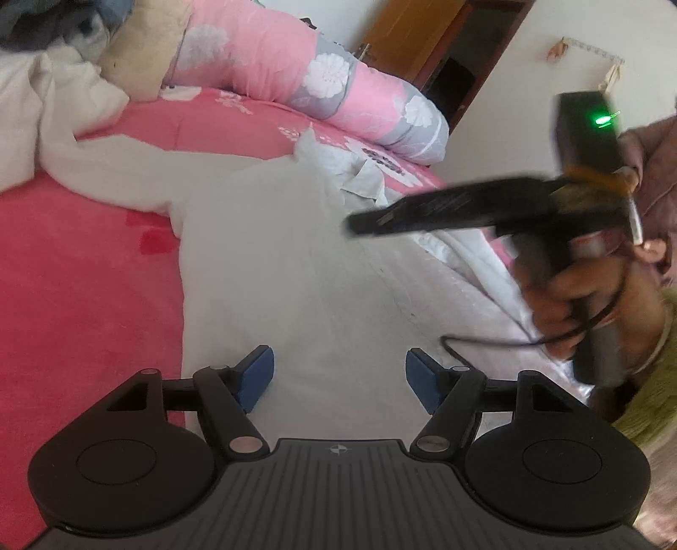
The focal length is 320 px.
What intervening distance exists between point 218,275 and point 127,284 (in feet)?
0.20

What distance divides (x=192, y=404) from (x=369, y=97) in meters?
0.82

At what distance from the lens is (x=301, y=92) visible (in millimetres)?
631

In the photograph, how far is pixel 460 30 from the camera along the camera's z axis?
208.9cm

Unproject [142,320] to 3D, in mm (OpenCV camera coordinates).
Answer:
(-107, 22, 147)

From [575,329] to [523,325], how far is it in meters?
0.24

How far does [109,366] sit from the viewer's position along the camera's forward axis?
11.7 cm

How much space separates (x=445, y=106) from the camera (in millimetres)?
2290

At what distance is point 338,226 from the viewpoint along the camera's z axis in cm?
34.0

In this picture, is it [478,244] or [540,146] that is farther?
[540,146]

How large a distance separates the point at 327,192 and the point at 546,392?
0.36m

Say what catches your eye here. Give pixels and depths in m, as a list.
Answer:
- pink bedspread [85, 296]: 0.134 m
- rolled floral quilt [322, 76]: 0.618 m
- white shirt [288, 262]: 0.245 m

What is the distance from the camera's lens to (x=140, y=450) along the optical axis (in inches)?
2.06

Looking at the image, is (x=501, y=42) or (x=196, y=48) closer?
(x=196, y=48)

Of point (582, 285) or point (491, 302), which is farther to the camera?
point (491, 302)

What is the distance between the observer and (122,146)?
0.24 meters

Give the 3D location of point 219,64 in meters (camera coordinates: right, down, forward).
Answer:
(-0.244, -0.432, 0.493)

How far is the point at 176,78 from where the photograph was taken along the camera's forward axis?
0.47m
